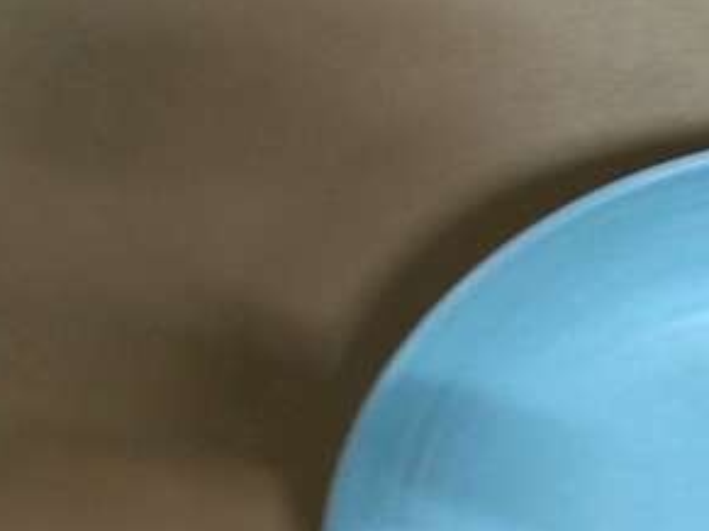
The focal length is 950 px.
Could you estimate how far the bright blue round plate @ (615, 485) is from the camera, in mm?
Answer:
Somewhere near 215 millimeters.
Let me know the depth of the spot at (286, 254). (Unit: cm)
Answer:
That's 21.4 centimeters.
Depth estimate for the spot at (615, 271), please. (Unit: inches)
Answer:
Looks like 7.9 inches.
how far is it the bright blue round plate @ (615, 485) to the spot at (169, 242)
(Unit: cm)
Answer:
I get 11.7 centimeters.
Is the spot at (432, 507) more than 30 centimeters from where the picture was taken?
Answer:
no
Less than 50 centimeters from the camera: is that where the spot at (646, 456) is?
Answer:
yes
